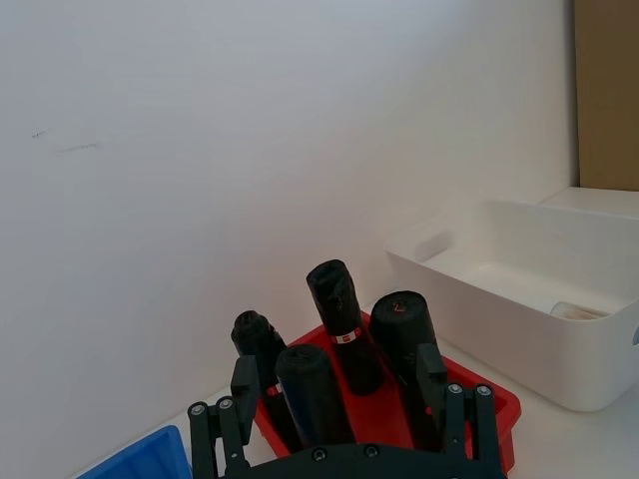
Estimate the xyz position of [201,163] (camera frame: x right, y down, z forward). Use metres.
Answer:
(-0.145, -0.086, 0.475)

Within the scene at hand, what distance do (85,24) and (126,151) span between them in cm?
13.0

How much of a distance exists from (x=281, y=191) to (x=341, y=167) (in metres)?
0.101

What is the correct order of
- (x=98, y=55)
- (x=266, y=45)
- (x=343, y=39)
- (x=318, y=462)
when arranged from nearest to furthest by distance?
(x=318, y=462), (x=98, y=55), (x=266, y=45), (x=343, y=39)

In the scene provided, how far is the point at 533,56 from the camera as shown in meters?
0.726

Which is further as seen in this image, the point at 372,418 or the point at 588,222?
the point at 588,222

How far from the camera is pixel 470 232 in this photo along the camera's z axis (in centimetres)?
61.0

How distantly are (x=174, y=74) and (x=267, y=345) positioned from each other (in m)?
0.319

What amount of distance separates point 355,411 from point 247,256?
0.764ft

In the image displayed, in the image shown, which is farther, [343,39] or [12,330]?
[343,39]

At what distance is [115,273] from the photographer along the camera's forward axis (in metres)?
0.447

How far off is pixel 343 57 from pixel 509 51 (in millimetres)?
349

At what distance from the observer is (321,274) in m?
0.405

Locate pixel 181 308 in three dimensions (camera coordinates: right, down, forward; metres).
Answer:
(-0.175, 0.093, 0.490)

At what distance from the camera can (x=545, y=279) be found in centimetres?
53.7

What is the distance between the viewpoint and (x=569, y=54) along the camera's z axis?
0.774 m

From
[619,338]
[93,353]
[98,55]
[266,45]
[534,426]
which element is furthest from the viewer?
[266,45]

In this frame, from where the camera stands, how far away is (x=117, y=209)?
438mm

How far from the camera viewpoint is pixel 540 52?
2.405ft

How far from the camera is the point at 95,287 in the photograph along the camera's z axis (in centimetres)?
43.9

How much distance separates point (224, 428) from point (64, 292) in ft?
1.212

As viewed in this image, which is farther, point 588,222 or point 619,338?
point 588,222

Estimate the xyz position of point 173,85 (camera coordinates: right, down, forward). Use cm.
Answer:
(-16.9, -17.0, 44.6)
